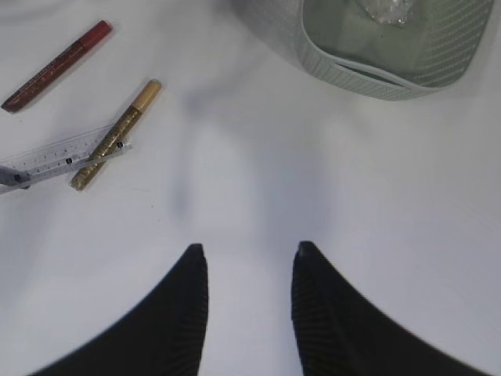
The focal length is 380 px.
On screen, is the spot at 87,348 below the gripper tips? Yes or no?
Yes.

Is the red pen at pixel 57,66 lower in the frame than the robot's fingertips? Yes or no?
No.

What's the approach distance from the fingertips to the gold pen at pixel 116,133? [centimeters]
26.3 centimeters or so.

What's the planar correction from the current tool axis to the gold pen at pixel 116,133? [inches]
Go 4.9 inches to the left and 1.9 inches down.

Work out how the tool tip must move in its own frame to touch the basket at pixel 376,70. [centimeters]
Measured from the fingertips in the tool frame, the basket at pixel 376,70 lies 10.5 centimeters to the right, 2.1 centimeters up and 20.9 centimeters forward.

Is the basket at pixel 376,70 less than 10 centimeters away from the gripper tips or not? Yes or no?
no

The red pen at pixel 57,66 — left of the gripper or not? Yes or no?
yes

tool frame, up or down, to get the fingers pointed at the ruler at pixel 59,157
To aim directly at the ruler at pixel 59,157, the end effector must shift, in its own frame, down.

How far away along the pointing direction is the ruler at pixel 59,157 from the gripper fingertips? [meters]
Estimated 0.260 meters.

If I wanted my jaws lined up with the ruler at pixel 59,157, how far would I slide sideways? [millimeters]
Should be 182 millimeters to the left.

